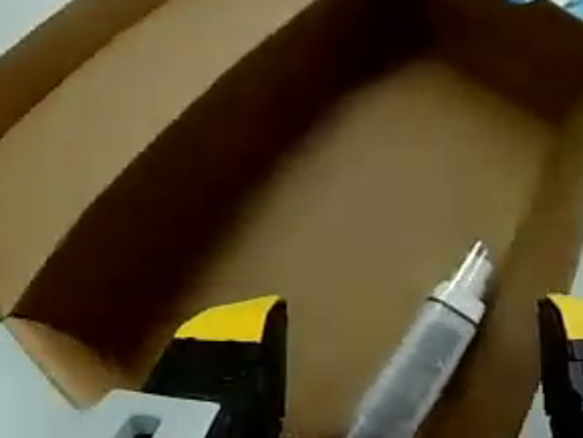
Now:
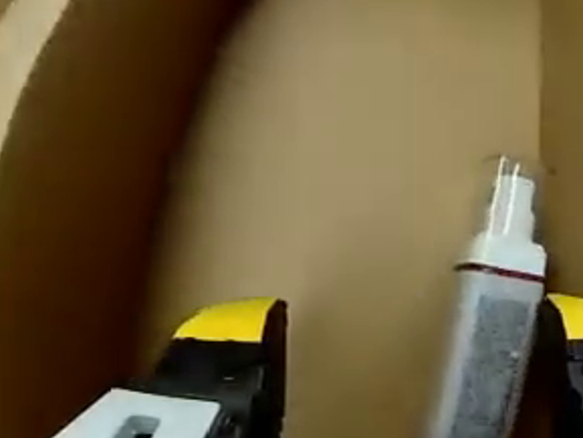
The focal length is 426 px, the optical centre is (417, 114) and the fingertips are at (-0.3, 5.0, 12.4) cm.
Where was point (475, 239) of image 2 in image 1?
[441, 284]
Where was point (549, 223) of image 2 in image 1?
[494, 292]
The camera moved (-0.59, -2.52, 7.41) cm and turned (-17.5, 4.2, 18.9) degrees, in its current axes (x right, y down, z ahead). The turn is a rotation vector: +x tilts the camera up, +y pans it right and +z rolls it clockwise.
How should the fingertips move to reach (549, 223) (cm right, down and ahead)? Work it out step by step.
Same point in image 1: (494, 292)
Lens distortion: too large to triangulate
Estimated depth ≈ 15.3 cm
Right of the camera ≈ 5.0 cm
Down from the camera ≈ 4.1 cm
Offset = (right, down, depth) - fingertips = (5.0, 4.1, 15.3) - (-0.3, 5.0, 12.4) = (5.3, -0.9, 2.9) cm
Between the fingers? no
